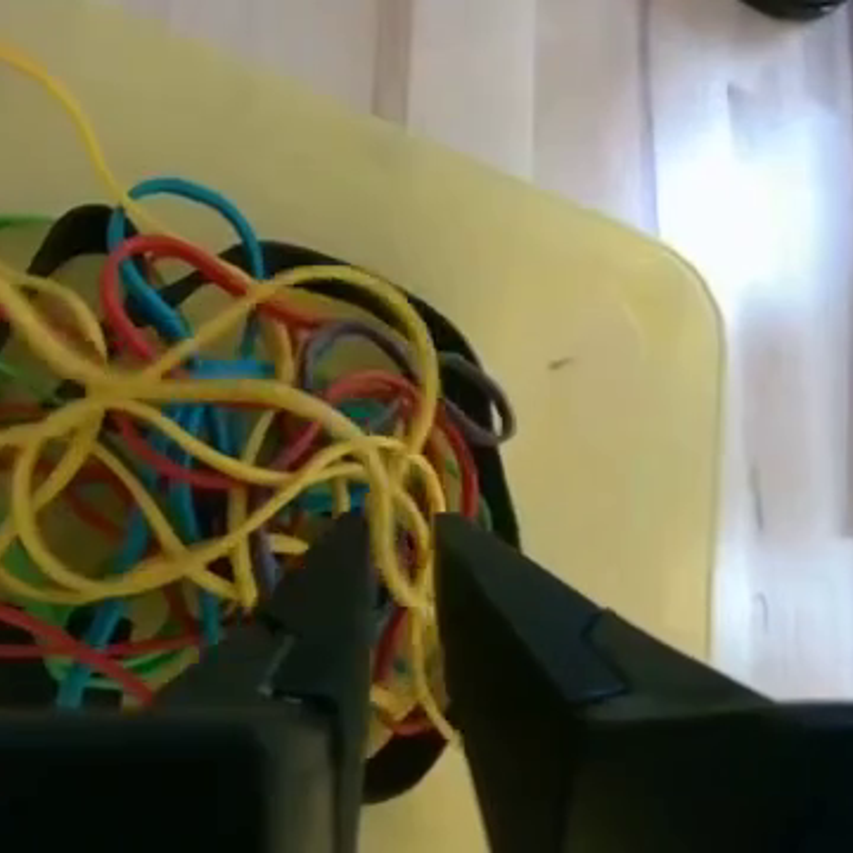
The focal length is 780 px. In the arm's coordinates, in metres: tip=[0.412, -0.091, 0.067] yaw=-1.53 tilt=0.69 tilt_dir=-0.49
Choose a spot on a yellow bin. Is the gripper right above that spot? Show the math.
Yellow bin: pixel (579, 306)
Going straight down, the gripper lands at: (264, 572)
Error right in the image: about 0.095 m
Error up in the image: about 0.080 m
Image right, in the arm's axes = (cos(yaw), sin(yaw)) = (cos(-1.53), sin(-1.53)) = (0.041, -0.999)
Image up, in the arm's axes = (-sin(yaw), cos(yaw)) = (0.999, 0.041)
Move = error right * image right + error up * image up = 0.095 * (0.041, -0.999) + 0.080 * (0.999, 0.041) = (0.084, -0.092) m
New position = tip + move = (0.412, -0.091) + (0.084, -0.092) = (0.496, -0.183) m
Distance to move = sqrt(0.084^2 + (-0.092)^2) = 0.125 m
Lined up (within 0.02 m)? 0.125 >= 0.02, so no
